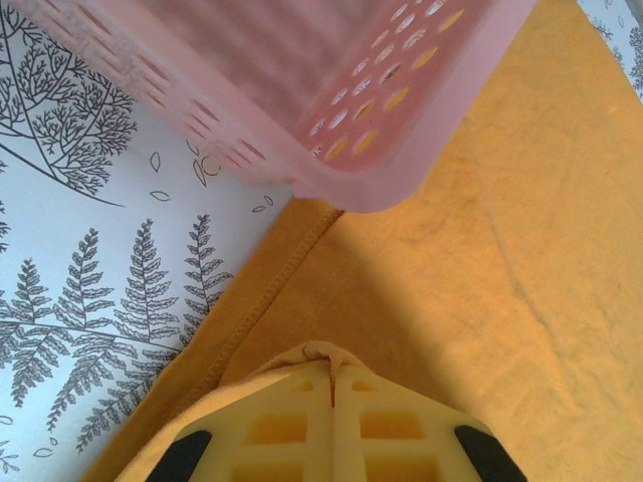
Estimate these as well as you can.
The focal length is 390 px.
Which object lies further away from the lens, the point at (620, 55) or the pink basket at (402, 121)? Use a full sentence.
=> Of the pair the point at (620, 55) and the pink basket at (402, 121), the one farther out is the point at (620, 55).
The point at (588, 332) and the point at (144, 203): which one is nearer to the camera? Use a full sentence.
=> Between the point at (588, 332) and the point at (144, 203), the one more in the foreground is the point at (144, 203).
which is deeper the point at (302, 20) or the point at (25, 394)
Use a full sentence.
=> Between the point at (25, 394) and the point at (302, 20), the one that lies farther from the camera is the point at (302, 20).
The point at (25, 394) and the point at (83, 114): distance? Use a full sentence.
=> Measured point to point, the point at (25, 394) and the point at (83, 114) are 95 mm apart.
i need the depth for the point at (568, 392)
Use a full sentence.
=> The depth of the point at (568, 392) is 244 mm.
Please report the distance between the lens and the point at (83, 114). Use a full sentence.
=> The estimated depth of the point at (83, 114) from the camera is 131 mm.
